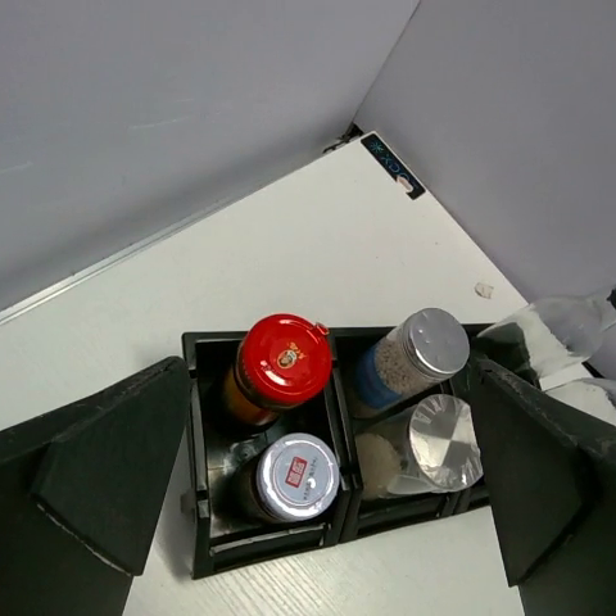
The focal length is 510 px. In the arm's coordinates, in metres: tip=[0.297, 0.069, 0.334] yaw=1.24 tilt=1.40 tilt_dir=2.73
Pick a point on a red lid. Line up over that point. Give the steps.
Red lid: at (285, 349)
Where the gripper would land: (161, 503)
Gap right in the picture ≈ 0.048 m
Gap up in the picture ≈ 0.088 m
Picture right, in the arm's axes = (cos(yaw), sin(yaw)) = (cos(1.24), sin(1.24)) = (0.325, 0.946)
Picture up, in the arm's axes = (-sin(yaw), cos(yaw)) = (-0.946, 0.325)
Move = gap right * picture right + gap up * picture up = 0.048 * (0.325, 0.946) + 0.088 * (-0.946, 0.325) = (-0.068, 0.074) m
Goal = tip + move = (0.297, 0.069) + (-0.068, 0.074) = (0.229, 0.143) m
Distance to move = sqrt((-0.068)^2 + 0.074^2) = 0.100 m
Already lined up (within 0.02 m)? 0.100 >= 0.02, so no
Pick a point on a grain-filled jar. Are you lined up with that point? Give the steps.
Grain-filled jar: at (425, 349)
Where the gripper would land: (161, 503)
Gap right in the picture ≈ 0.156 m
Gap up in the picture ≈ 0.105 m
Picture right, in the arm's axes = (cos(yaw), sin(yaw)) = (cos(1.24), sin(1.24)) = (0.325, 0.946)
Picture up, in the arm's axes = (-sin(yaw), cos(yaw)) = (-0.946, 0.325)
Move = gap right * picture right + gap up * picture up = 0.156 * (0.325, 0.946) + 0.105 * (-0.946, 0.325) = (-0.049, 0.182) m
Goal = tip + move = (0.297, 0.069) + (-0.049, 0.182) = (0.248, 0.251) m
Distance to move = sqrt((-0.049)^2 + 0.182^2) = 0.188 m
Lined up (within 0.02 m)? 0.188 >= 0.02, so no
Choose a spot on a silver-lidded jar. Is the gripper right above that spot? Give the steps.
Silver-lidded jar: at (288, 484)
Where the gripper would land: (161, 503)
Gap right in the picture ≈ 0.071 m
Gap up in the picture ≈ 0.005 m
Picture right, in the arm's axes = (cos(yaw), sin(yaw)) = (cos(1.24), sin(1.24)) = (0.325, 0.946)
Picture up, in the arm's axes = (-sin(yaw), cos(yaw)) = (-0.946, 0.325)
Move = gap right * picture right + gap up * picture up = 0.071 * (0.325, 0.946) + 0.005 * (-0.946, 0.325) = (0.018, 0.069) m
Goal = tip + move = (0.297, 0.069) + (0.018, 0.069) = (0.315, 0.138) m
Distance to move = sqrt(0.018^2 + 0.069^2) = 0.071 m
Lined up (within 0.02 m)? 0.071 >= 0.02, so no
